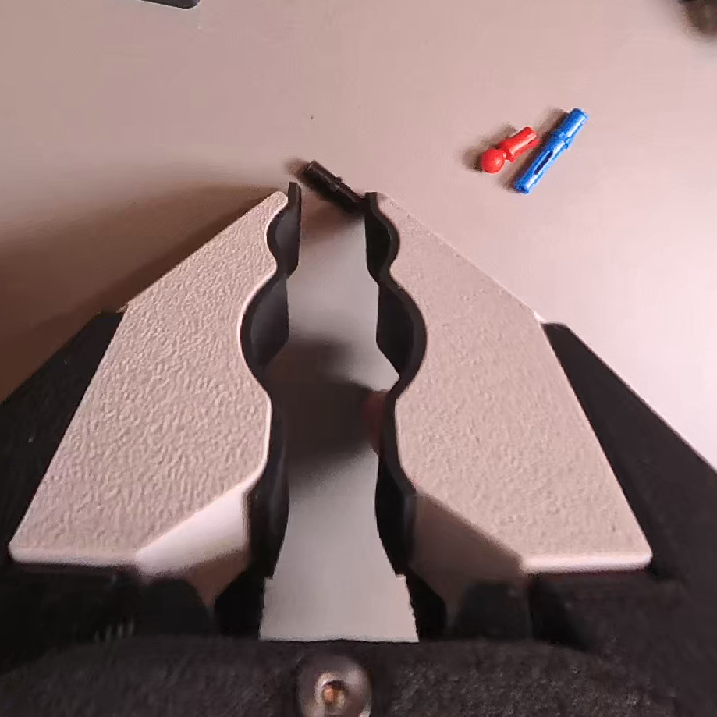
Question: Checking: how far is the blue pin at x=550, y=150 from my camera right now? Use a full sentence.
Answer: The distance between the lens and the blue pin at x=550, y=150 is 15 centimetres.

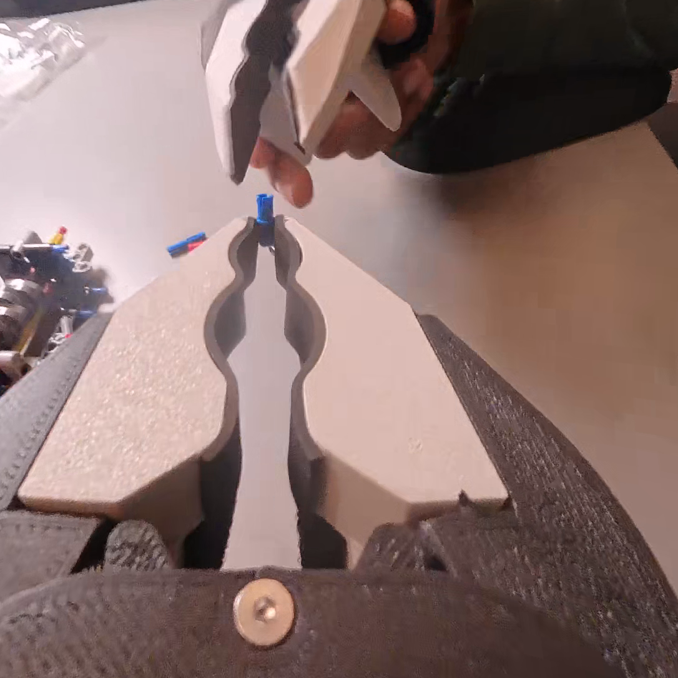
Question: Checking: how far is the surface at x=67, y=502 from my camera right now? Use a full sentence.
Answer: The distance between the lens and the surface at x=67, y=502 is 6 centimetres.

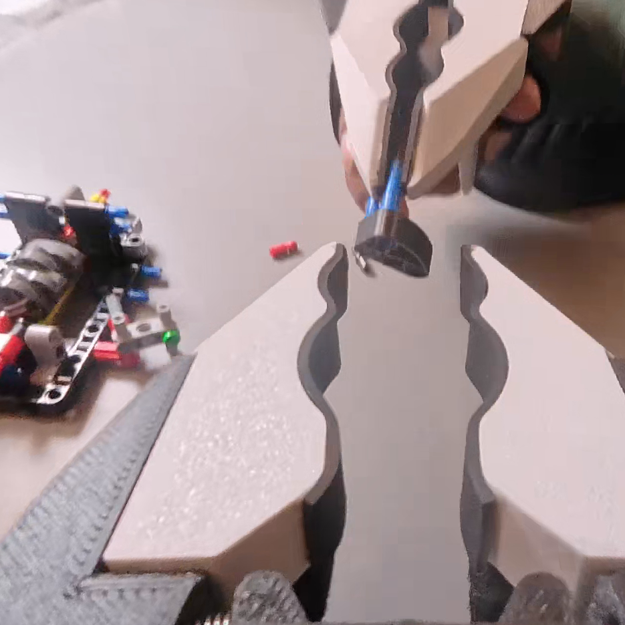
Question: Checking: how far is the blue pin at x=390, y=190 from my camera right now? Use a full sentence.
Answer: The distance between the lens and the blue pin at x=390, y=190 is 14 centimetres.

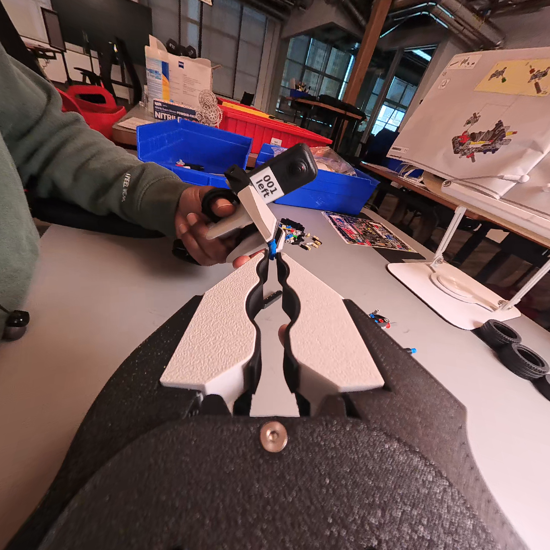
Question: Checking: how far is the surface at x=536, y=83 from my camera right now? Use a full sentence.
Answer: The distance between the lens and the surface at x=536, y=83 is 33 centimetres.

